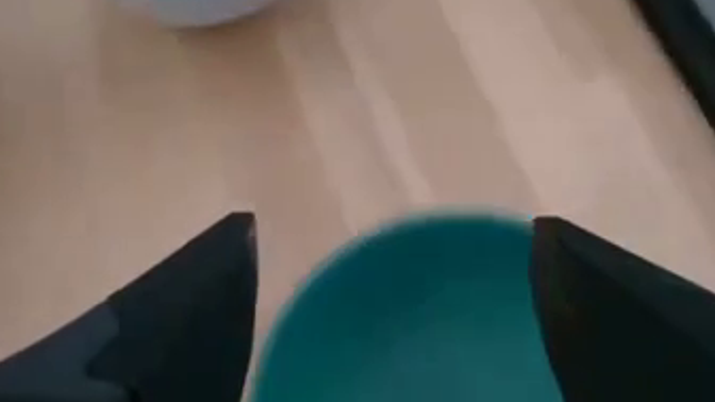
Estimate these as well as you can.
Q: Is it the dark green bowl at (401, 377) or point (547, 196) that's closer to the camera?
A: The dark green bowl at (401, 377).
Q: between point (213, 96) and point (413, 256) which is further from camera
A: Point (213, 96).
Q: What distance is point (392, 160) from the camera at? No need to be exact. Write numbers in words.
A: Thirty-five centimetres.
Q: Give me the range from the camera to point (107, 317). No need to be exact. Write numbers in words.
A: Seven centimetres.
